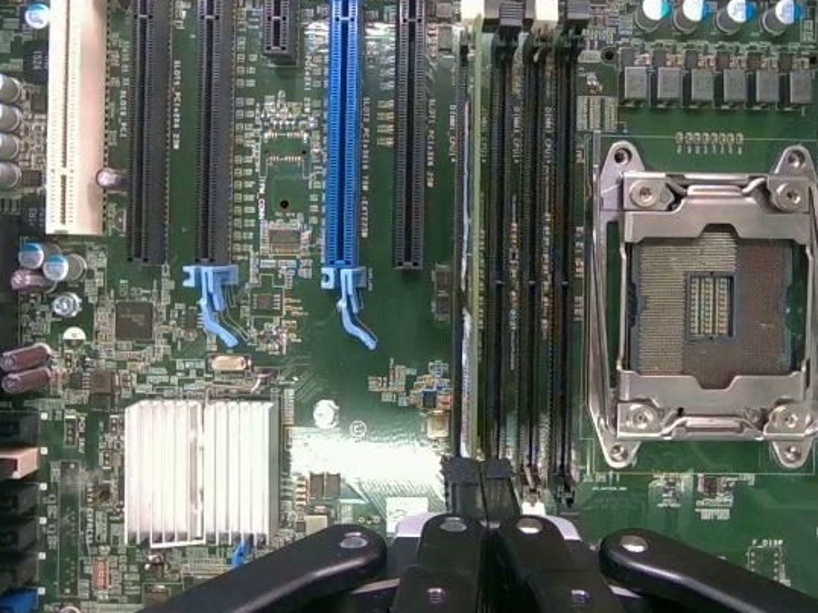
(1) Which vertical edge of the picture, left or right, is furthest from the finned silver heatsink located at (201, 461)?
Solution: right
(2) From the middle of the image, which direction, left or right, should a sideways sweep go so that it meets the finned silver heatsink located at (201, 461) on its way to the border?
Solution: left
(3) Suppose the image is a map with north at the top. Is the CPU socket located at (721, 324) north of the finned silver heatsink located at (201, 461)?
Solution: yes
